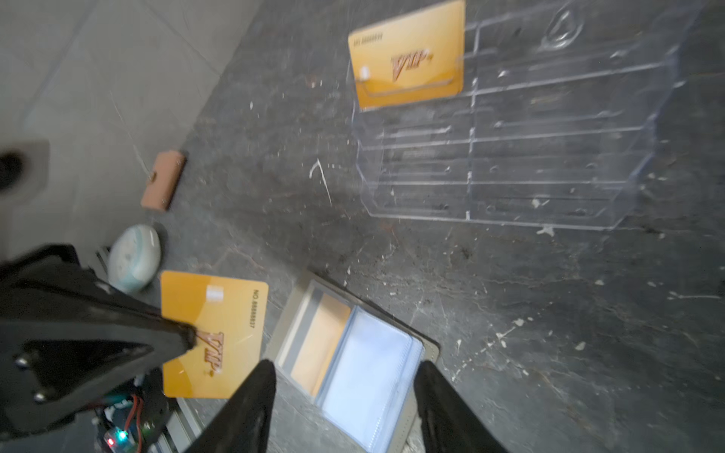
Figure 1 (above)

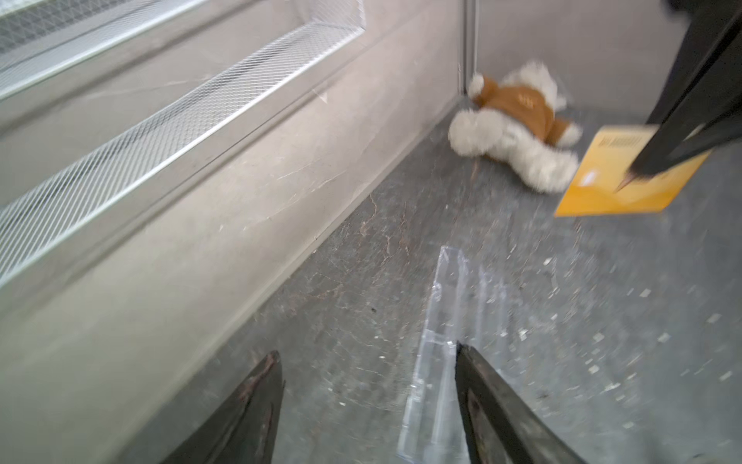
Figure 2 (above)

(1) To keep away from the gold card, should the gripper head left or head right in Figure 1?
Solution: right
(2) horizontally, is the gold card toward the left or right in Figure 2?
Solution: right
